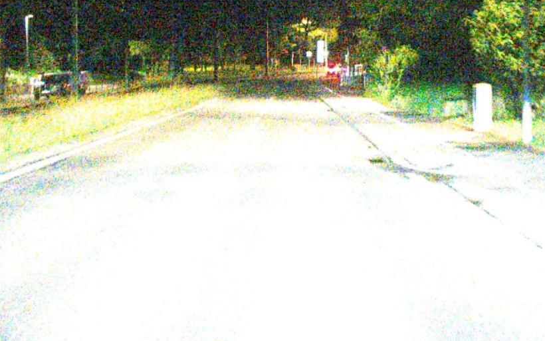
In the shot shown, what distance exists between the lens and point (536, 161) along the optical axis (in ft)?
57.9

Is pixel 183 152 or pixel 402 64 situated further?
pixel 402 64

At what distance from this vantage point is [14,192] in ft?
45.7

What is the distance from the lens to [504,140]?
2176cm

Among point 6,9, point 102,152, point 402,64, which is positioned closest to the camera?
point 102,152

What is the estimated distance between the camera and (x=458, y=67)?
131 ft

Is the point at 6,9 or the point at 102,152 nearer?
the point at 102,152

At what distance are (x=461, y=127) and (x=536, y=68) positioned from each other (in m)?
2.38

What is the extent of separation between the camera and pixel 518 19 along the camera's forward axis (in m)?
26.1

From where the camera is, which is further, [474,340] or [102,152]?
[102,152]

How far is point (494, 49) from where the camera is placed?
26.9 metres

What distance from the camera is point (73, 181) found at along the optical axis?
1540 centimetres

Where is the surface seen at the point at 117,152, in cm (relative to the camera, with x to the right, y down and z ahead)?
(-292, -33, 2048)

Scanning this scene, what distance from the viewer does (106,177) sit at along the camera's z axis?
15.9 metres

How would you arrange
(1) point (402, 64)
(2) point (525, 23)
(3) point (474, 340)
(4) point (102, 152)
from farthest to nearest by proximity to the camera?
(1) point (402, 64) → (2) point (525, 23) → (4) point (102, 152) → (3) point (474, 340)

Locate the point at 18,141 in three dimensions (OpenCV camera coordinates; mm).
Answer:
(-4496, -497, 19318)

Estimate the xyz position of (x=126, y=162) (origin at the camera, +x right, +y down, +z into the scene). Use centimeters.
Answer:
(-244, -14, 1821)

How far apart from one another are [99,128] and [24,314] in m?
19.6

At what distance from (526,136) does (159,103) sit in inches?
820

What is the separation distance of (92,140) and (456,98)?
54.0 feet

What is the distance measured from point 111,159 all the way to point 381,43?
35379 millimetres

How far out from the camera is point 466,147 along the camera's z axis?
67.3 feet

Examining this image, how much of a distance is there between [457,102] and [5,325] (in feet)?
98.6
